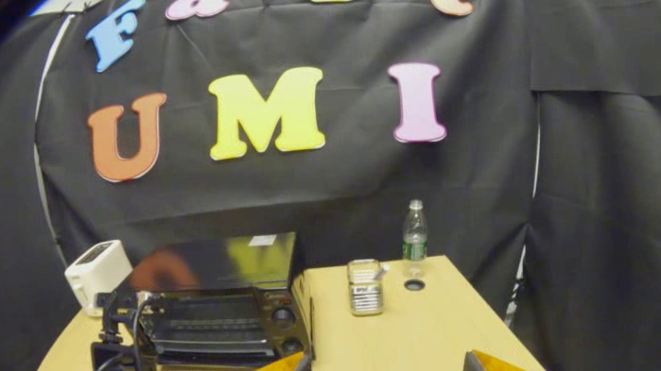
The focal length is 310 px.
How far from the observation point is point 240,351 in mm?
453

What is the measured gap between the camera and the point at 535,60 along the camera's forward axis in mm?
919

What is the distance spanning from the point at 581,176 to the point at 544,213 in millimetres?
247

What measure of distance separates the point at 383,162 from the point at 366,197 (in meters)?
0.138

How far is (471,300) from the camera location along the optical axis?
608mm

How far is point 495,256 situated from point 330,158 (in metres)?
0.770

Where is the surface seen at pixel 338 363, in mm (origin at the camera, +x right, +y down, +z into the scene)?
(1, 357, 458)

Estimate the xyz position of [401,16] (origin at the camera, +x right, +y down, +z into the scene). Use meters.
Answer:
(0.212, -0.721, 0.928)

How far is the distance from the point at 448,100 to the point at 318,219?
62.9 centimetres

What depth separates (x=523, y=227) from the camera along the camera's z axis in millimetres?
1030

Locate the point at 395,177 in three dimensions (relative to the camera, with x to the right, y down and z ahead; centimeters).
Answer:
(20.8, -3.0, 96.9)

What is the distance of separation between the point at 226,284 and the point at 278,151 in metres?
0.583

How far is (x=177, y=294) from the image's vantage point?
0.421m

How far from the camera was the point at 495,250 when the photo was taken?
104.0 centimetres

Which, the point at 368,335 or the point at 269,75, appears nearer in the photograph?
the point at 368,335

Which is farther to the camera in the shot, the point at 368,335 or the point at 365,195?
the point at 365,195

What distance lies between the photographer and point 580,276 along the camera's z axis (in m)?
0.715

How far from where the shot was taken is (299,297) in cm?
47.5

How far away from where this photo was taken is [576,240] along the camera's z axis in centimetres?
75.7

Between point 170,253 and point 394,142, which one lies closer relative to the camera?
point 170,253

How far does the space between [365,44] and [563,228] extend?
99.3cm
